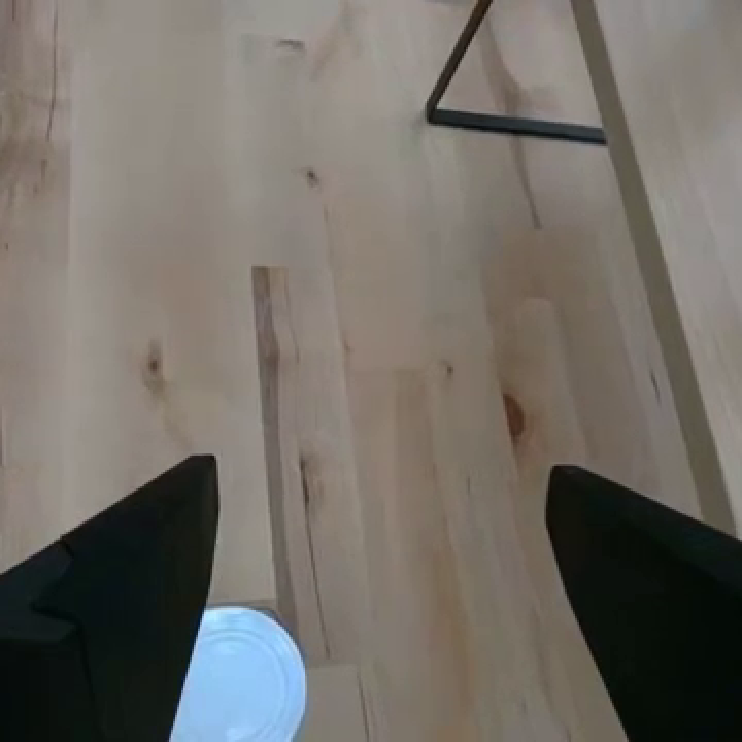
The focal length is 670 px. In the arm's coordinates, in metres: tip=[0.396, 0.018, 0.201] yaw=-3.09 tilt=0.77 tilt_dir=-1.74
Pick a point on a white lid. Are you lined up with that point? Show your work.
White lid: at (246, 683)
Where the gripper would land, going straight down: (250, 590)
Gap right in the image ≈ -0.012 m
Gap up in the image ≈ -0.032 m
Image right, in the arm's axes = (cos(yaw), sin(yaw)) = (cos(-3.09), sin(-3.09)) = (-0.999, -0.052)
Image up, in the arm's axes = (-sin(yaw), cos(yaw)) = (0.052, -0.999)
Move = gap right × image right + gap up × image up = -0.012 × (-0.999, -0.052) + (-0.032) × (0.052, -0.999) = (0.010, 0.033) m
Goal = tip + move = (0.396, 0.018) + (0.010, 0.033) = (0.406, 0.051) m
Length of the move = √(0.010² + 0.033²) = 0.034 m
Lined up (within 0.02 m)? 0.034 ≥ 0.02, so no
